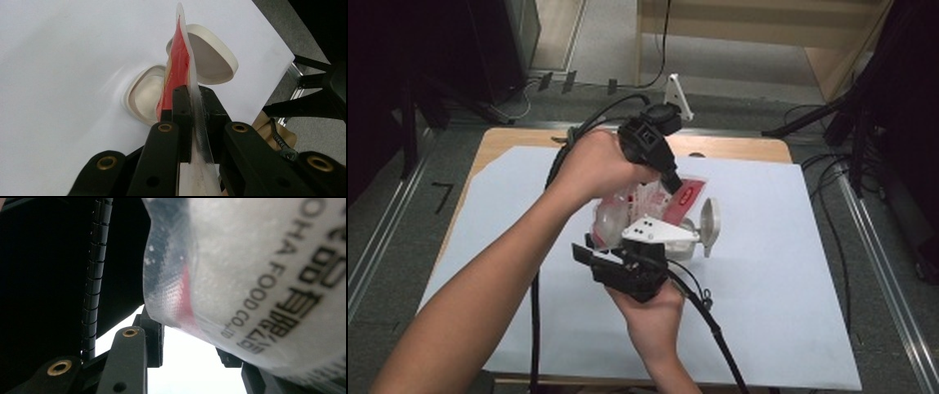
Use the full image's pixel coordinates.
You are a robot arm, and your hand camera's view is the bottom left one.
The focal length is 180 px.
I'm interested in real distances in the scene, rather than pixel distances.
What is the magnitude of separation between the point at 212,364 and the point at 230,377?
0.031 meters

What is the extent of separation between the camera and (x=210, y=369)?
0.849ft

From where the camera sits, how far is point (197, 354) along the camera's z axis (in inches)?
11.24

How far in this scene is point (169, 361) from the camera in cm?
29.3

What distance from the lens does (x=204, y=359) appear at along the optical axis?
27.4 cm

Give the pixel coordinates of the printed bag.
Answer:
[252,272]

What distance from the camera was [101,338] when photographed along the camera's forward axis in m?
0.403

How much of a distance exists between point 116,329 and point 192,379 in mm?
222

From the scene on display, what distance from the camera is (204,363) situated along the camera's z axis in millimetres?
268

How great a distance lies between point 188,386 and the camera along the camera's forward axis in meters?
0.250

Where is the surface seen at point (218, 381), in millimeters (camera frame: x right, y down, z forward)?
(62, 117, 241)

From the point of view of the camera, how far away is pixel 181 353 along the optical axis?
0.296m

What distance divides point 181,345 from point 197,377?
0.215 feet

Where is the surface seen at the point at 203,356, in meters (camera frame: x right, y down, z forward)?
(0.049, 0.095, 0.279)

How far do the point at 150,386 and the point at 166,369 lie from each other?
0.034m
